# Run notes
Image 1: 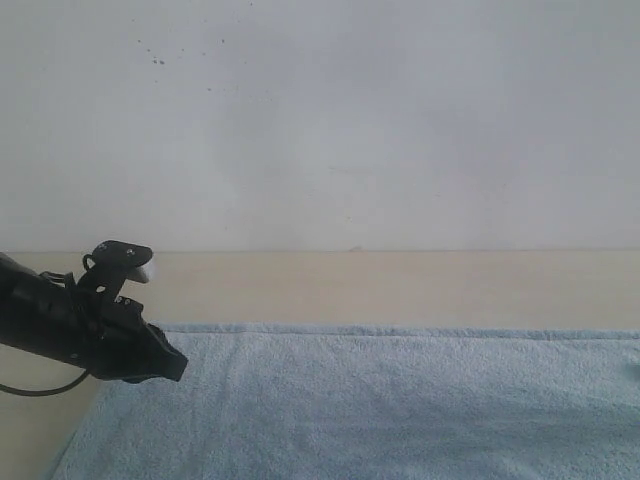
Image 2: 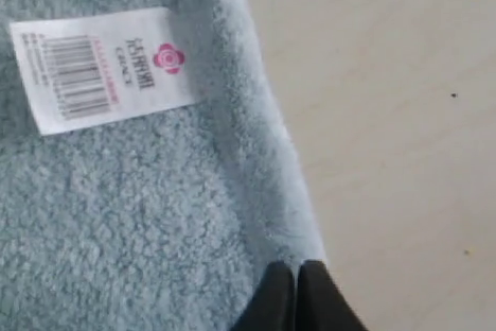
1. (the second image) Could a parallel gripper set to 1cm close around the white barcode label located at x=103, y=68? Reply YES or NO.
NO.
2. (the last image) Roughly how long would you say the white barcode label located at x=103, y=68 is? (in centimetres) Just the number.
4.7
